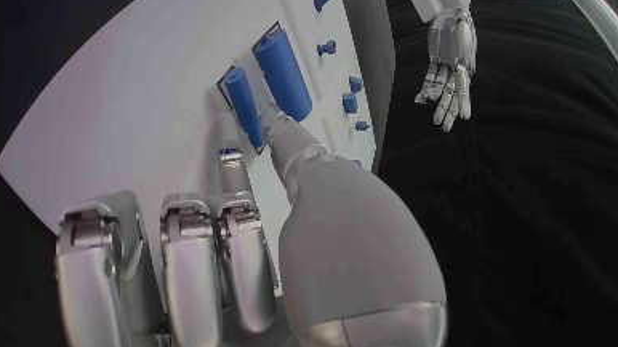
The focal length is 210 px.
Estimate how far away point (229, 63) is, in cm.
14.7
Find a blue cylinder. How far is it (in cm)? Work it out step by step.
Position in the image: (274, 53)
Endpoints: (267, 84), (300, 70)
Size in the image = √((300 - 267)² + (84 - 70)²) = 36 px
Actual size ≈ 2.7 cm
Depth = focal length · actual size / size in the image = 210 · 2.7 / 36 = 15.8 cm
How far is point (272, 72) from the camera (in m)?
0.151
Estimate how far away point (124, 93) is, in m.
0.096
